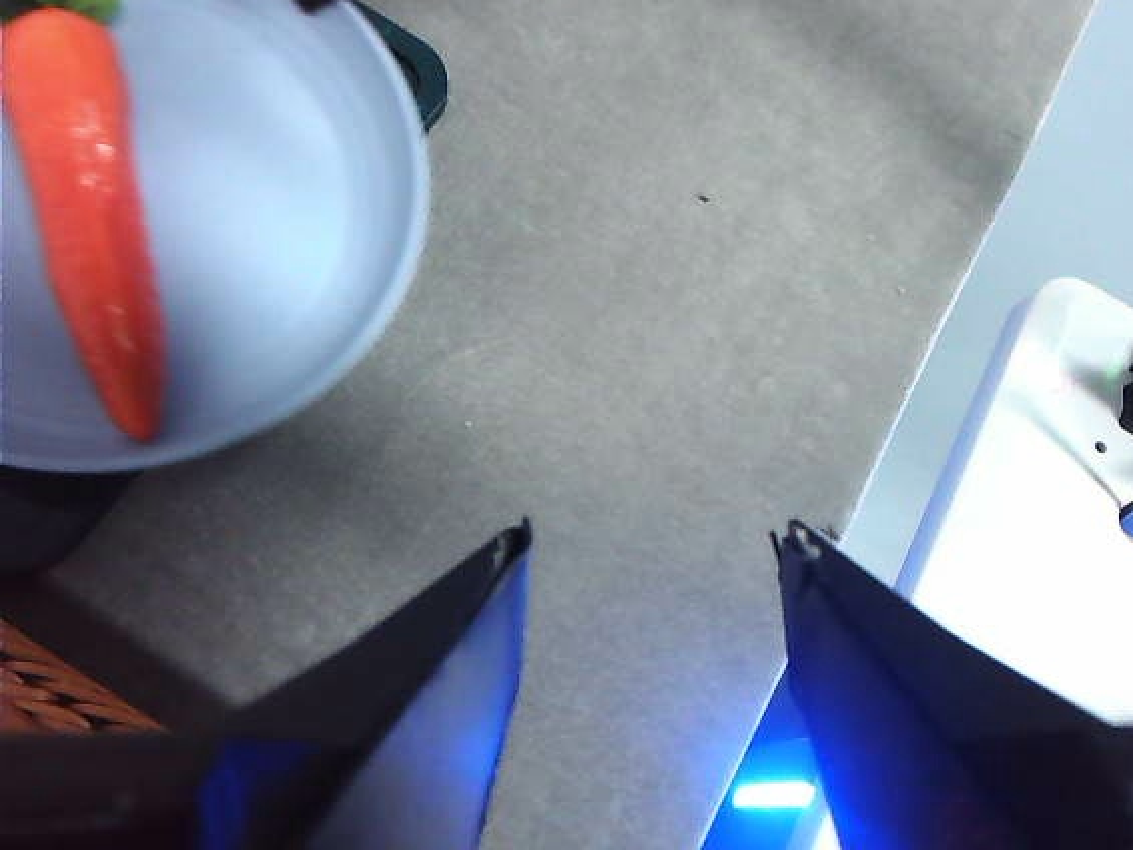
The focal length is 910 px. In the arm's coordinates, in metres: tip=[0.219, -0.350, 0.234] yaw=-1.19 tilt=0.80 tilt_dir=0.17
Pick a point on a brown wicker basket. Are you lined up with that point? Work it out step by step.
Brown wicker basket: at (47, 698)
Where the gripper would land if lowered straight down: (533, 684)
Gap right in the image: about -0.131 m
Gap up in the image: about -0.010 m
Image right, in the arm's axes = (cos(yaw), sin(yaw)) = (cos(-1.19), sin(-1.19)) = (0.372, -0.928)
Image up, in the arm's axes = (-sin(yaw), cos(yaw)) = (0.928, 0.372)
Move = gap right * image right + gap up * image up = -0.131 * (0.372, -0.928) + (-0.010) * (0.928, 0.372) = (-0.058, 0.118) m
Target = tip + move = (0.219, -0.350) + (-0.058, 0.118) = (0.161, -0.232) m
Distance to move = sqrt((-0.058)^2 + 0.118^2) = 0.131 m
Lined up (within 0.02 m)? 0.131 >= 0.02, so no
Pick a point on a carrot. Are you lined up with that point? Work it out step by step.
Carrot: at (65, 87)
Where the gripper would land if lowered straight down: (533, 684)
Gap right in the image: about -0.174 m
Gap up in the image: about 0.188 m
Image right, in the arm's axes = (cos(yaw), sin(yaw)) = (cos(-1.19), sin(-1.19)) = (0.372, -0.928)
Image up, in the arm's axes = (-sin(yaw), cos(yaw)) = (0.928, 0.372)
Move = gap right * image right + gap up * image up = -0.174 * (0.372, -0.928) + 0.188 * (0.928, 0.372) = (0.110, 0.231) m
Target = tip + move = (0.219, -0.350) + (0.110, 0.231) = (0.329, -0.119) m
Distance to move = sqrt(0.110^2 + 0.231^2) = 0.256 m
Lined up (within 0.02 m)? 0.256 >= 0.02, so no
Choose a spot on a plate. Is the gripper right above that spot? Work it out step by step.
Plate: at (277, 137)
Where the gripper would land if lowered straight down: (533, 684)
Gap right in the image: about -0.112 m
Gap up in the image: about 0.203 m
Image right, in the arm's axes = (cos(yaw), sin(yaw)) = (cos(-1.19), sin(-1.19)) = (0.372, -0.928)
Image up, in the arm's axes = (-sin(yaw), cos(yaw)) = (0.928, 0.372)
Move = gap right * image right + gap up * image up = -0.112 * (0.372, -0.928) + 0.203 * (0.928, 0.372) = (0.147, 0.179) m
Target = tip + move = (0.219, -0.350) + (0.147, 0.179) = (0.366, -0.171) m
Distance to move = sqrt(0.147^2 + 0.179^2) = 0.232 m
Lined up (within 0.02 m)? 0.232 >= 0.02, so no
